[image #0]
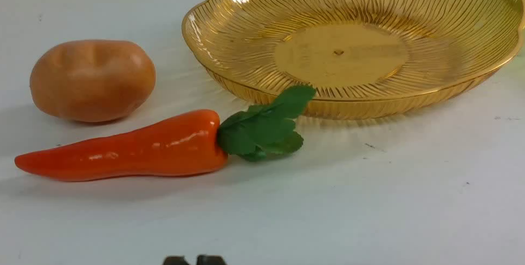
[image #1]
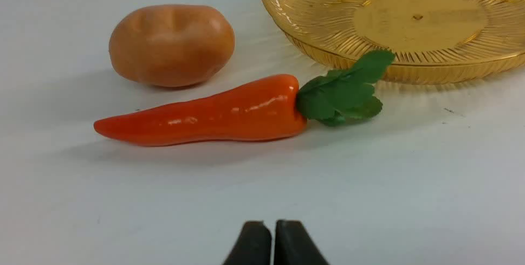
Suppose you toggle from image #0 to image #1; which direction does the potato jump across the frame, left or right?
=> Right
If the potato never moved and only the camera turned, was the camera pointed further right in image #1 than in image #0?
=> No
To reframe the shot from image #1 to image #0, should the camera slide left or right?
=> Right
